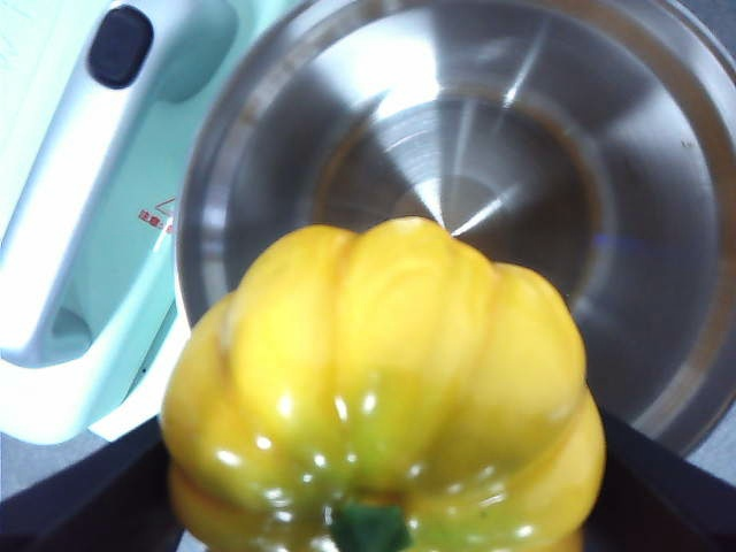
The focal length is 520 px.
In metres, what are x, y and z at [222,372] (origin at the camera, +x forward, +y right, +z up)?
(0.076, -0.023, -0.014)

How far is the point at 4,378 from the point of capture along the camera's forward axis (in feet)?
0.689

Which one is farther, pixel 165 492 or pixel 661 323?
pixel 661 323

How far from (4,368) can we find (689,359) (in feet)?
0.808

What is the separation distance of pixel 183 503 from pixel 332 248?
45 millimetres

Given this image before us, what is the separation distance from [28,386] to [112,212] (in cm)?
8.9

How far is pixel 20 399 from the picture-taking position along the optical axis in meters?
0.212

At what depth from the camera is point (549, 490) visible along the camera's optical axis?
70mm

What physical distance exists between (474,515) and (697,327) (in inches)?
4.33

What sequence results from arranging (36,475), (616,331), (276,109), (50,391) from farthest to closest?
(36,475) → (50,391) → (616,331) → (276,109)

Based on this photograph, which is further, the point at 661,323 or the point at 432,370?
the point at 661,323

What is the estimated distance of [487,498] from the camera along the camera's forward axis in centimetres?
6.9

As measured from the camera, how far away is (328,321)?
0.073 meters

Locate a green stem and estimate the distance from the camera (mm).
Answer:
(368, 528), 66 mm

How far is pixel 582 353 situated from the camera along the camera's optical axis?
0.081 meters

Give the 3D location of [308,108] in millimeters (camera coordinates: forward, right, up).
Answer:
(151, -20, 48)

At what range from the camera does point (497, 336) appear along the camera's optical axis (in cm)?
7.4

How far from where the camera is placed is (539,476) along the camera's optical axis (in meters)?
0.070
